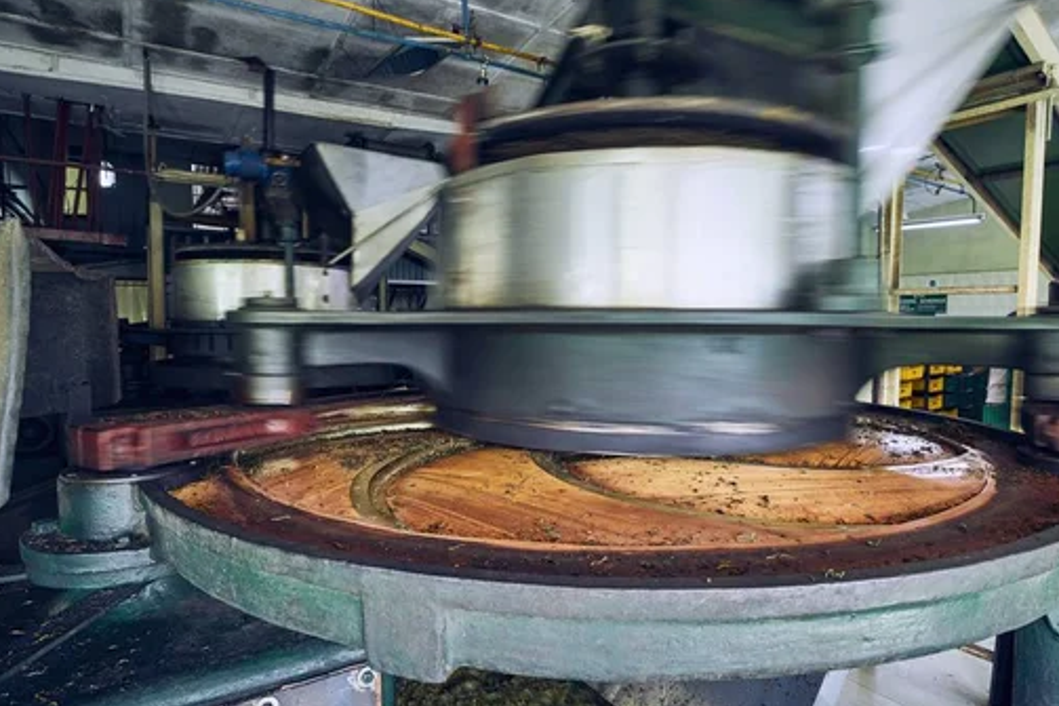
Looking at this photo, what's the depth of the stainless steel cylinder @ (645, 230) in m? Just the number. -> 2.17
The stainless steel cylinder @ (645, 230), length end to end in m? Just the number. -> 1.14
how far is the stainless steel cylinder @ (645, 230) from the rusty metal rim @ (638, 559) in real life
(in m) Just the number. -> 0.95
Let me know the depth of the rusty metal rim. (in m) Just the number. -> 1.59
